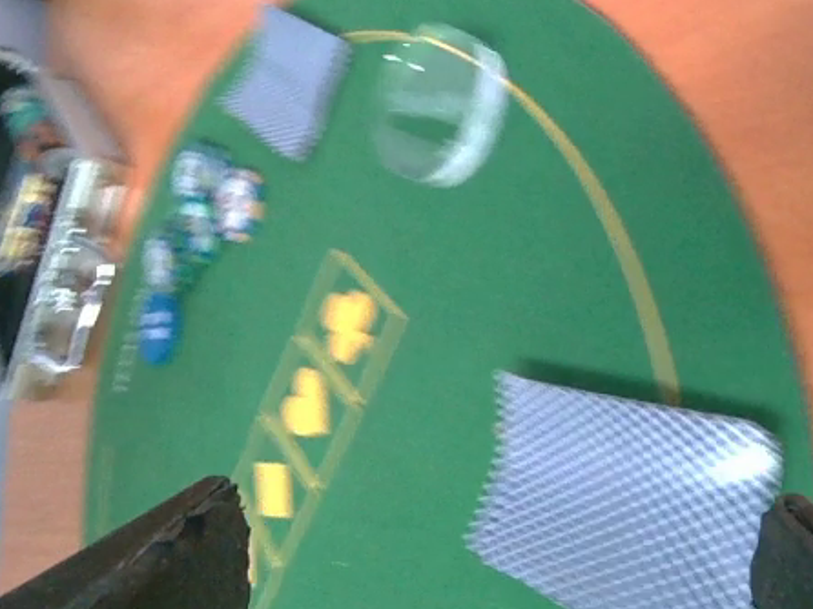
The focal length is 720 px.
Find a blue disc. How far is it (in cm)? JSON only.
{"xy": [159, 327], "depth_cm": 42.2}
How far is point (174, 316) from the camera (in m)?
0.415
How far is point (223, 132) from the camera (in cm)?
40.8
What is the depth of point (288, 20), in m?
0.362
